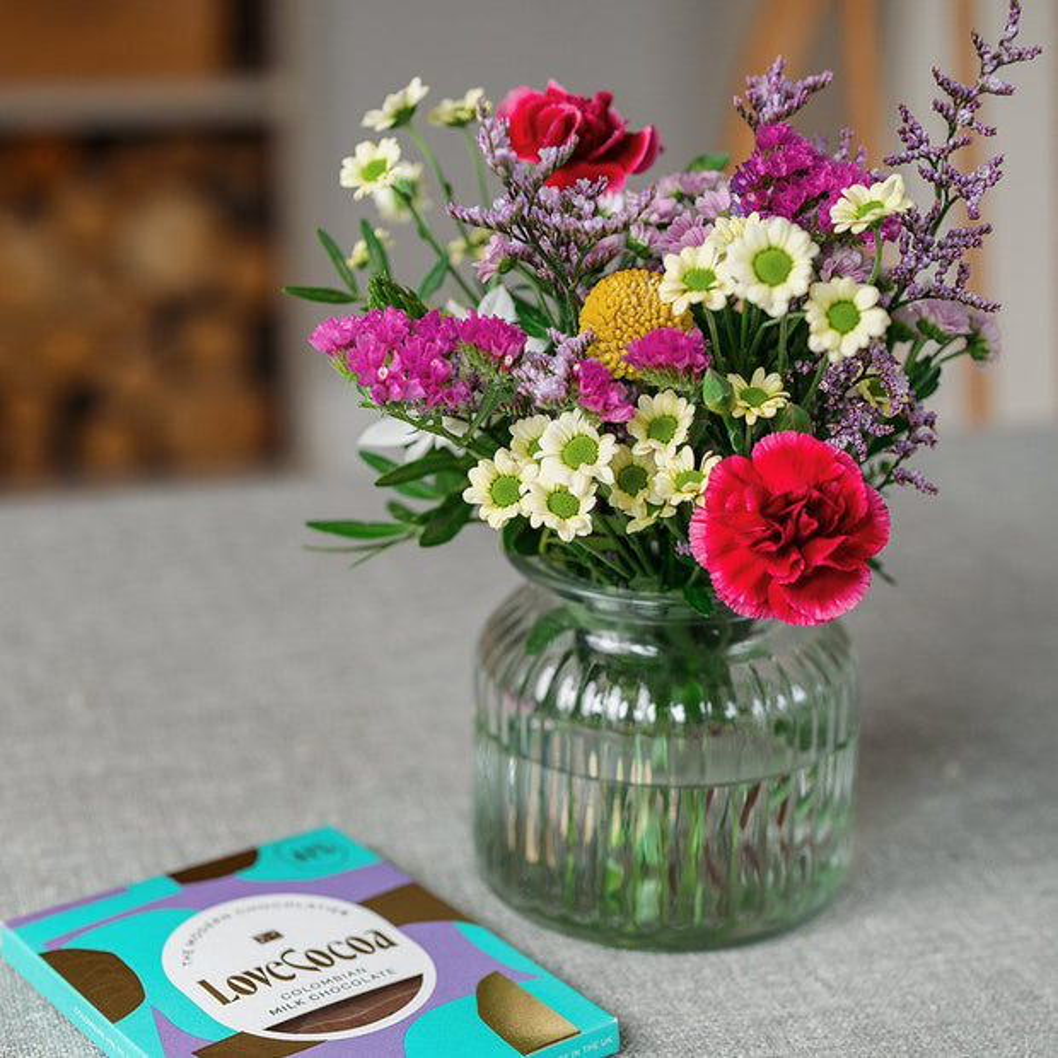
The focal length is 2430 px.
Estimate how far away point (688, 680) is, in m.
0.797
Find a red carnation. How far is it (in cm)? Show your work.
Pixel: (789, 531)
Edges: (691, 521), (886, 540)
Size in pixels = √((886 - 691)² + (540 - 521)²) = 196 px
Actual size ≈ 5.7 cm
Distance from the camera = focal length · actual size / size in pixels = 2430 · 5.7 / 196 = 70.7 cm
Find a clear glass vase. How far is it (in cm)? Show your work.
Pixel: (659, 765)
Edges: (478, 690), (847, 843)
Size in pixels = √((847 - 478)² + (843 - 690)²) = 399 px
Actual size ≈ 13.3 cm
Distance from the camera = focal length · actual size / size in pixels = 2430 · 13.3 / 399 = 81.0 cm
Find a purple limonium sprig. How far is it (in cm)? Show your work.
Pixel: (548, 220)
Edges: (478, 142), (599, 270)
Size in pixels = √((599 - 478)² + (270 - 142)²) = 176 px
Actual size ≈ 5.3 cm
Distance from the camera = focal length · actual size / size in pixels = 2430 · 5.3 / 176 = 73.2 cm
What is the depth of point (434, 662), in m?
1.043
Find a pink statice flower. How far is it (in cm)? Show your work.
Pixel: (797, 180)
Edges: (743, 162), (898, 217)
Size in pixels = √((898 - 743)² + (217 - 162)²) = 164 px
Actual size ≈ 4.9 cm
Distance from the camera = focal length · actual size / size in pixels = 2430 · 4.9 / 164 = 72.6 cm
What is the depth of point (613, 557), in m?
0.781
